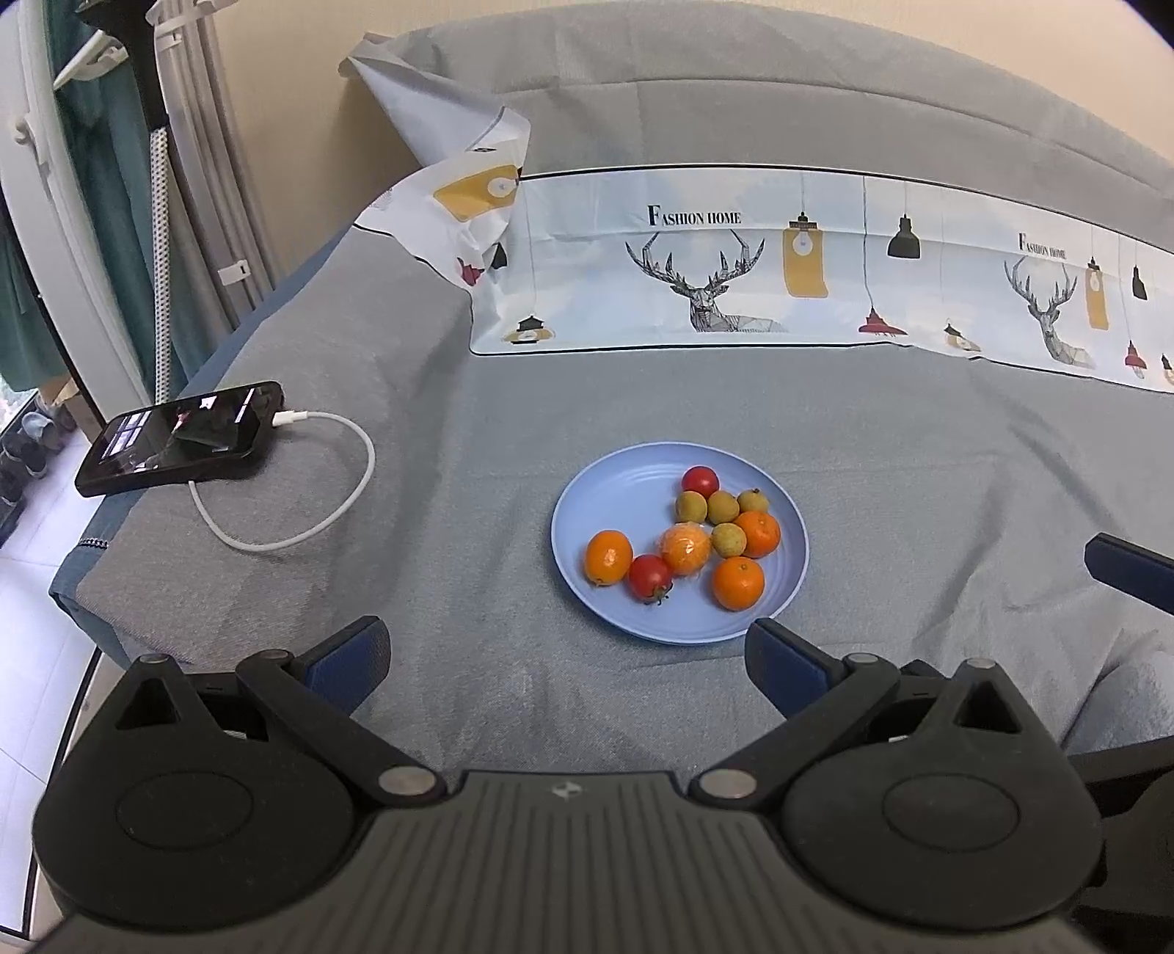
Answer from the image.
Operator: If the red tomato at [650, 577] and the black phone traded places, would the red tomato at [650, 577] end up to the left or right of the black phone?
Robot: left
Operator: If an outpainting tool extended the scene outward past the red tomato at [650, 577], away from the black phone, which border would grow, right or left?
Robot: right
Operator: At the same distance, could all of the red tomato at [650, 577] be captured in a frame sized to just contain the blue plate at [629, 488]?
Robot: yes
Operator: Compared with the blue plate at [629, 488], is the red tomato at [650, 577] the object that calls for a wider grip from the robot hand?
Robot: no
